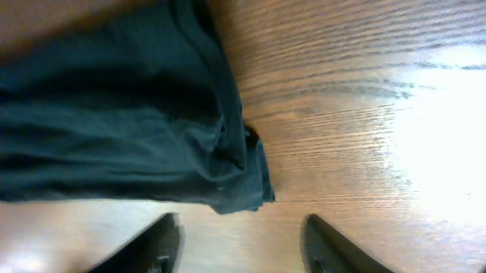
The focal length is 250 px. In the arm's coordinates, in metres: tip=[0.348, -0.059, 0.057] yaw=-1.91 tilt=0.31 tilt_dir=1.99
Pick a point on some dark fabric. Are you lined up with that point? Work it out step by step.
Dark fabric: pixel (122, 127)
Where the gripper would land: (267, 128)
Offset right in the image: about -0.086 m
Offset up in the image: about -0.001 m
Image right, in the arm's axes = (cos(yaw), sin(yaw)) = (cos(-1.91), sin(-1.91)) = (-0.333, -0.943)
Image up, in the arm's axes = (-sin(yaw), cos(yaw)) = (0.943, -0.333)
Move = offset right * image right + offset up * image up = -0.086 * (-0.333, -0.943) + (-0.001) * (0.943, -0.333) = (0.028, 0.081) m
Goal = tip + move = (0.348, -0.059) + (0.028, 0.081) = (0.376, 0.022) m
Length of the move = sqrt(0.028^2 + 0.081^2) = 0.086 m
Lined up (within 0.02 m)? 0.086 >= 0.02, so no
